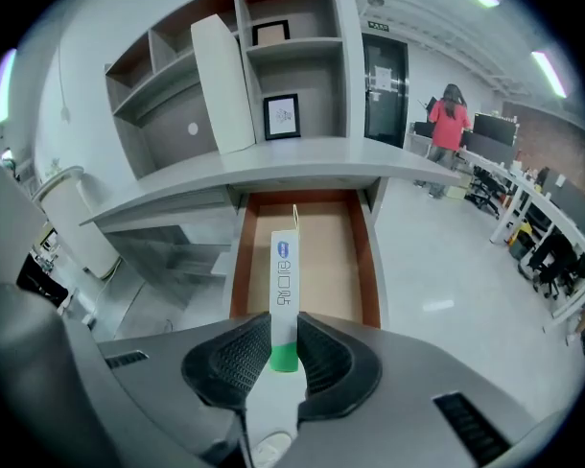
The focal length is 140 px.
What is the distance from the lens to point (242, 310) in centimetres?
17.5

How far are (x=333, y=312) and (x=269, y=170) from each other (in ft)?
0.616

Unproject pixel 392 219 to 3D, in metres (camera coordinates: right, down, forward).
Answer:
(0.963, -0.147, 1.241)

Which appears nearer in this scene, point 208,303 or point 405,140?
point 208,303

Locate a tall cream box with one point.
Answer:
[223,83]

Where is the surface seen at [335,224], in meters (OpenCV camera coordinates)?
(0.072, -0.016, 0.240)

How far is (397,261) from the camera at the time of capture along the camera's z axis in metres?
0.889

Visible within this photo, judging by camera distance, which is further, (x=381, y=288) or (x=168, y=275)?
(x=168, y=275)

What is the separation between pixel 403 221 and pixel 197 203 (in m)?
1.580

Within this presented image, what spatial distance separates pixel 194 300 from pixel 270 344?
3.212 ft

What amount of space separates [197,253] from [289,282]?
0.762 metres

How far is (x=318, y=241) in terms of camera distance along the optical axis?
230 mm

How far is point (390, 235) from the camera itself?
1.083m

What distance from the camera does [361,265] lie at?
0.194 m

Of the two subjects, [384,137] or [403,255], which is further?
[384,137]

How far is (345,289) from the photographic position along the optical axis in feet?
0.627

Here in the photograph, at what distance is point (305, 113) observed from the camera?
0.406m

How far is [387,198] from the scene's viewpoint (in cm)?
153.4
